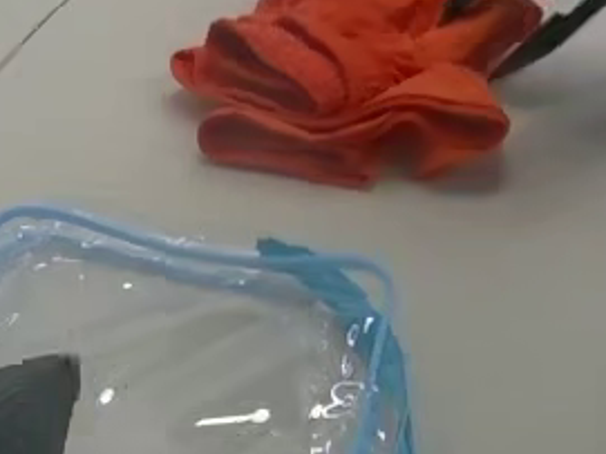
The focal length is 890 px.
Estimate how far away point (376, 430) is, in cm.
32.1
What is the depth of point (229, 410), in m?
0.33
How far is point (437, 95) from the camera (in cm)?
43.9
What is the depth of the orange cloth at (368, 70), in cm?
47.4
